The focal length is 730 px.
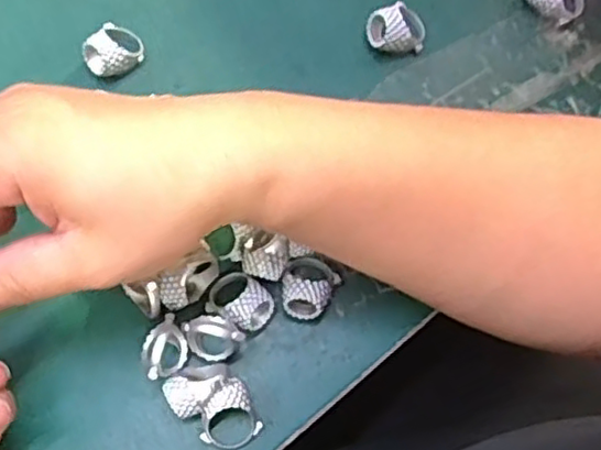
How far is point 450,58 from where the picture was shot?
1.194ft

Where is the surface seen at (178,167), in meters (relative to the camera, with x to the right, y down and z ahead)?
(-0.038, -0.017, 0.226)

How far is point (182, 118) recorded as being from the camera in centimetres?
23.2

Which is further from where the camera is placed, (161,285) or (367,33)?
(367,33)

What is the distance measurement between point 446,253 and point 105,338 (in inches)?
5.75

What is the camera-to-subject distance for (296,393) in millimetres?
304

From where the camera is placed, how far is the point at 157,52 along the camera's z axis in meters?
0.354

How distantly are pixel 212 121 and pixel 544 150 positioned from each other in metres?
0.121

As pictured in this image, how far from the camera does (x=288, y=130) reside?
0.245 meters

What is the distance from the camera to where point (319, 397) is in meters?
0.305

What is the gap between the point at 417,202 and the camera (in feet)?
0.841

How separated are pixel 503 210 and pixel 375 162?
4.9 centimetres

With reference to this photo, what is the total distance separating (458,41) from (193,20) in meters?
0.128

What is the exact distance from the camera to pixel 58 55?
1.145 feet

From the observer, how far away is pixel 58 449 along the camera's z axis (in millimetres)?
287

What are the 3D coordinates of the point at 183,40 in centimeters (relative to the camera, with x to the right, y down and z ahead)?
(-5.7, -8.8, 35.8)

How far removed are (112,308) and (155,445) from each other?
0.202 ft

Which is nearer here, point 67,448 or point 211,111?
point 211,111

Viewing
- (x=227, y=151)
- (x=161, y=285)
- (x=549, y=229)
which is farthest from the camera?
(x=161, y=285)

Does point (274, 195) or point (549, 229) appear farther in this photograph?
point (549, 229)

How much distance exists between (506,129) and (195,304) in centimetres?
14.0

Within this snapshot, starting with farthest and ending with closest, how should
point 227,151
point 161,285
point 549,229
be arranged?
point 161,285 > point 549,229 > point 227,151

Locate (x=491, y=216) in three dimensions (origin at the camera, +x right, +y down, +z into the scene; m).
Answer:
(0.066, -0.002, 0.262)
